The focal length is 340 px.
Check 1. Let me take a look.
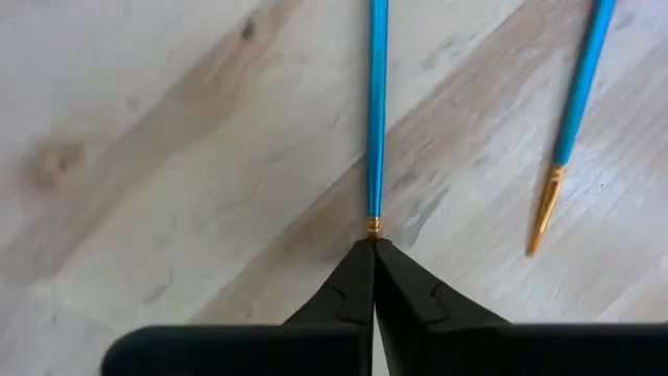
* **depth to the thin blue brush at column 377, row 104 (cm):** 9.0
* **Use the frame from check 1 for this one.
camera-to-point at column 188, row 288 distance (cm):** 9.6
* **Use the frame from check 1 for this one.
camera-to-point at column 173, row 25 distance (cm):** 7.5
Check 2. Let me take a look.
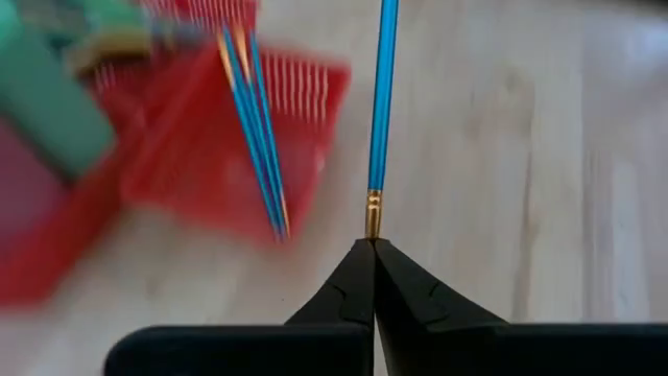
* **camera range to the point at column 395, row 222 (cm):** 26.2
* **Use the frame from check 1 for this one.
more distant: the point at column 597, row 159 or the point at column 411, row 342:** point at column 597, row 159
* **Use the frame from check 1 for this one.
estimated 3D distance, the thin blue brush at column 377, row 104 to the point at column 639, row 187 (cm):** 10.6
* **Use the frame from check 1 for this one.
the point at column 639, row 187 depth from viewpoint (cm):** 12.2
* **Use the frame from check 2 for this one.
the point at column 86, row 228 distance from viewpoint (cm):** 22.6
